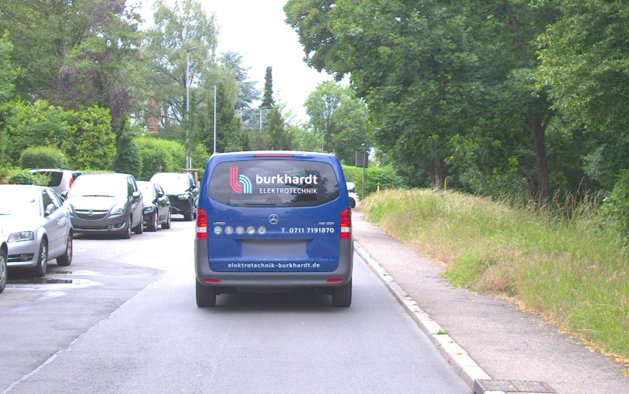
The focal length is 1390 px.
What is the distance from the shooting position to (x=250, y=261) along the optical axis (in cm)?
1537

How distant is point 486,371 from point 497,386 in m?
0.83

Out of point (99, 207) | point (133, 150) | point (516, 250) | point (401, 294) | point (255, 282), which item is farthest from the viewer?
point (133, 150)

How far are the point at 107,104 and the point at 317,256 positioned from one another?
48.3 meters

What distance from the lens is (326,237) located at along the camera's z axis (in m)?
15.4

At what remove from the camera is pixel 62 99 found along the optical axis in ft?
206

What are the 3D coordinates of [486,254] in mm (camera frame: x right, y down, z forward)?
(2544, 843, 20552)

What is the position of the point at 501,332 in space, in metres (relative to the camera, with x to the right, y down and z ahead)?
(1.81, 1.30, 13.45)

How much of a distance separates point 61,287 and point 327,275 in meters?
5.36

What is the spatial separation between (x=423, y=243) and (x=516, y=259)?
1176 centimetres

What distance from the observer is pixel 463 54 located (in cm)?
3384

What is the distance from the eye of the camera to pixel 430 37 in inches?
1341

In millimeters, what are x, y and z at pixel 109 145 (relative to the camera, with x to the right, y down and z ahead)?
(-9202, -2315, 62398)

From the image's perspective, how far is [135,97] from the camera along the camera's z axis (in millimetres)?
64575

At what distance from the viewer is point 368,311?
1601 cm

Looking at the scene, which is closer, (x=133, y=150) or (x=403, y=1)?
(x=403, y=1)

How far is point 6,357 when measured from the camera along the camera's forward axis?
460 inches

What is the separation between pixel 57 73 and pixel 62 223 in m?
43.9

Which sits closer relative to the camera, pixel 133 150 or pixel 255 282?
pixel 255 282

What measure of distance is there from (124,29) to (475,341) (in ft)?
174

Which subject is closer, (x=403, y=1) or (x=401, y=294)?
(x=401, y=294)

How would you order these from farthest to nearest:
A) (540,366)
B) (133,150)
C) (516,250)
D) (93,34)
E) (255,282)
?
1. (133,150)
2. (93,34)
3. (516,250)
4. (255,282)
5. (540,366)

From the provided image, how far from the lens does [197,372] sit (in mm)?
11202
